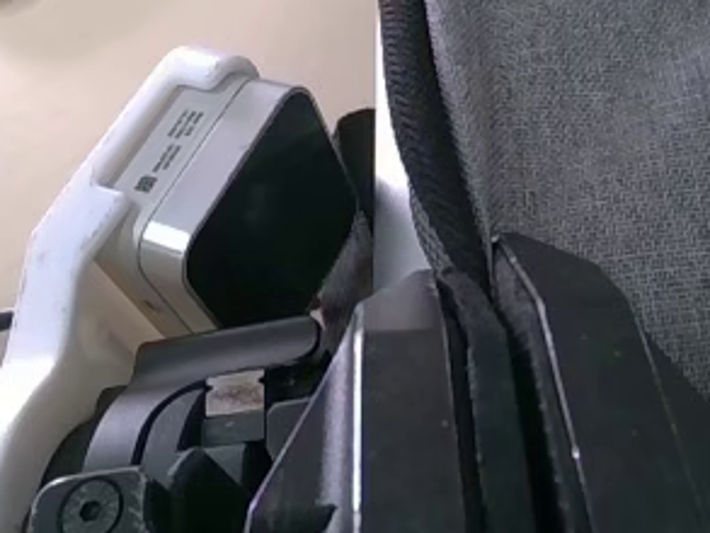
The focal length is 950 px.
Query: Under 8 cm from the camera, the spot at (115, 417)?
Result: no
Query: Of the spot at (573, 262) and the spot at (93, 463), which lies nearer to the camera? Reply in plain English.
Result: The spot at (573, 262) is the nearer one.
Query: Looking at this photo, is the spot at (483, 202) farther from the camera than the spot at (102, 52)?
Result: no
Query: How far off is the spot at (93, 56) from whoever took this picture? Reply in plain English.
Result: Estimated at 33.3 cm.
